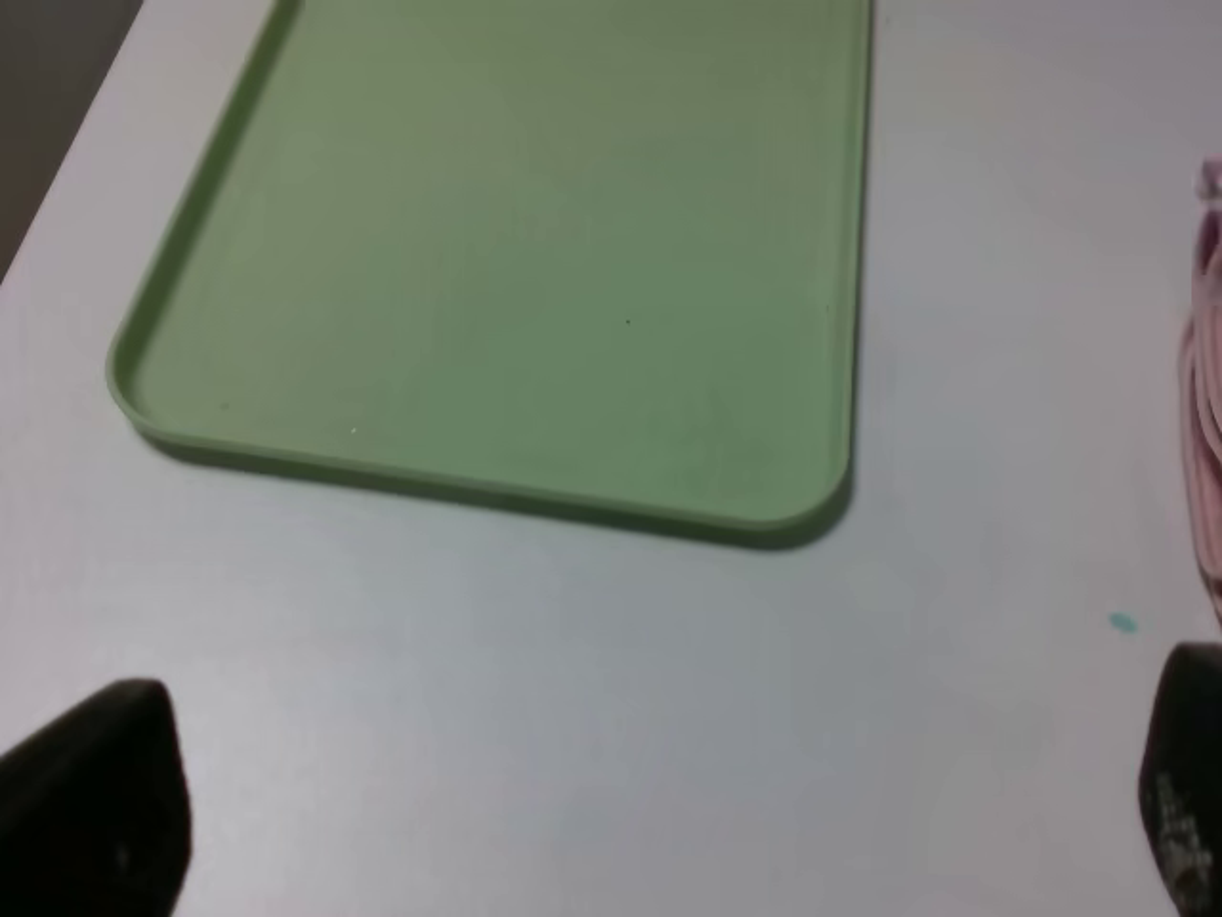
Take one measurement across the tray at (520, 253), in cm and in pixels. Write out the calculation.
Real size: about 25.8 cm
Edge pixels: (167, 238), (855, 271)
Apparent size = sqrt((855 - 167)^2 + (271 - 238)^2) = 689 px
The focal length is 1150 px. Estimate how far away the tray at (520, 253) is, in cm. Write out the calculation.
Distance = focal length * real size / apparent size = 1150 * 25.8 / 689 = 43.1 cm
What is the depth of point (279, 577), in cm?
36.9
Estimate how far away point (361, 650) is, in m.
0.358
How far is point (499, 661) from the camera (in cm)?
35.8
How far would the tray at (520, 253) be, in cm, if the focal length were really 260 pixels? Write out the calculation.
Distance = focal length * real size / apparent size = 260 * 25.8 / 689 = 9.7 cm
